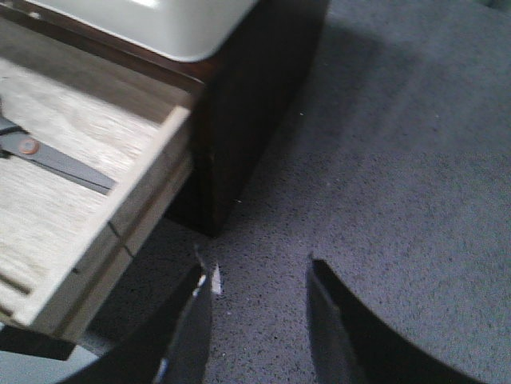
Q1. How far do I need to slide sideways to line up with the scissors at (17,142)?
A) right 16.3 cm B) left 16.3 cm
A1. B

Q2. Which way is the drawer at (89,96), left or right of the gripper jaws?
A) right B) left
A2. B

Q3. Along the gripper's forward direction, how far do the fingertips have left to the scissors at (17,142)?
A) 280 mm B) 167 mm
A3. B

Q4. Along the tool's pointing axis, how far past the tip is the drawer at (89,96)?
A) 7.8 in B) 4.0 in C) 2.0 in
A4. A

